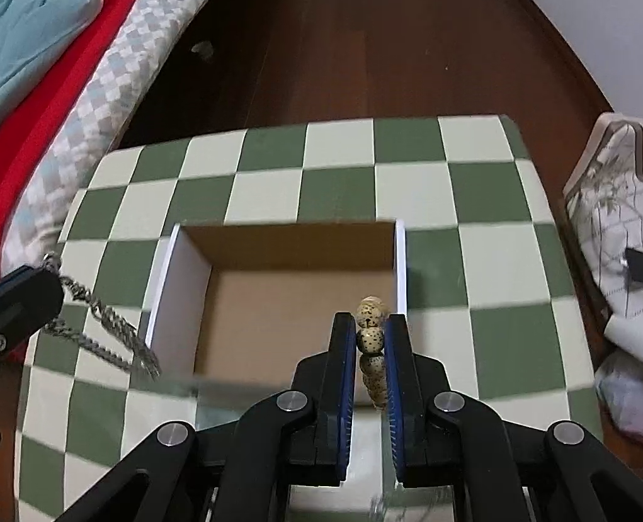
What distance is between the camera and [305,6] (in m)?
1.452

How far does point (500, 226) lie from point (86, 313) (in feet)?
1.391

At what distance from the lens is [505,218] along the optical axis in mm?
332

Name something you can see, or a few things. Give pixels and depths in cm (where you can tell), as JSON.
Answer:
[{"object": "wooden bead bracelet", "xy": [371, 340]}, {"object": "green-and-cream checkered table", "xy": [271, 175], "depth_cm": 39.8}, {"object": "silver chain", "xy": [107, 323]}, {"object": "open white cardboard box", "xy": [302, 286], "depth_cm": 33.2}]

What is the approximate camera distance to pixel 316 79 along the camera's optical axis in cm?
115.6

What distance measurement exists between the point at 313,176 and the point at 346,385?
1.066 ft

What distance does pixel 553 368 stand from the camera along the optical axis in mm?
262

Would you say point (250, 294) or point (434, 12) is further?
point (434, 12)

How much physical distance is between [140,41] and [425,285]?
2.384 feet

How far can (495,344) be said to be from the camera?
0.924 feet

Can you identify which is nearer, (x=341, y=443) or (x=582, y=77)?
(x=341, y=443)

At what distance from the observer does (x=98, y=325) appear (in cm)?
34.7

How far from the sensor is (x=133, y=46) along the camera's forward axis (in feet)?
2.055

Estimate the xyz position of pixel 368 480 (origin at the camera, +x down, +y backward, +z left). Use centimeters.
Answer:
(16.2, -25.2, -2.9)

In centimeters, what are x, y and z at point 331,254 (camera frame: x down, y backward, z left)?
(-0.6, -31.5, -0.8)

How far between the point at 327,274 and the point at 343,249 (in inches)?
1.47

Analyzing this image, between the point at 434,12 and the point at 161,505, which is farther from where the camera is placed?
the point at 434,12

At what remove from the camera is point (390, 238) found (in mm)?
287
